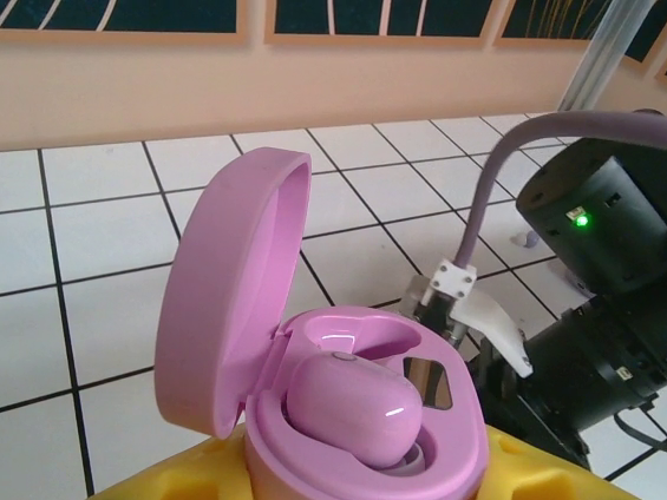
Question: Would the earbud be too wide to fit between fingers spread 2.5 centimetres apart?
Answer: no

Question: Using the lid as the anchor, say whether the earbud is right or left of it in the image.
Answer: right

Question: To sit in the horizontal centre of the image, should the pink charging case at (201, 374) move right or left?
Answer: right

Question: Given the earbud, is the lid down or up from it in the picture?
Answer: up

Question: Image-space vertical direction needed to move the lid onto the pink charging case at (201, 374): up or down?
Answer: down

